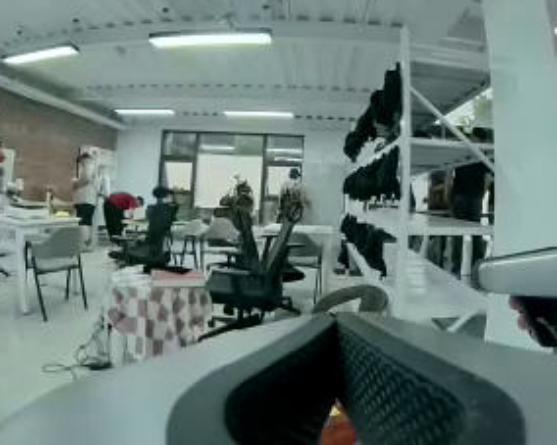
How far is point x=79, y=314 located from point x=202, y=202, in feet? ~9.6 feet
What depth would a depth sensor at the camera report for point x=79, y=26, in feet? ~8.6 feet
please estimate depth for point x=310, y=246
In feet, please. ~10.4 feet
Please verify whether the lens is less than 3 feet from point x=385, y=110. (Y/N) N
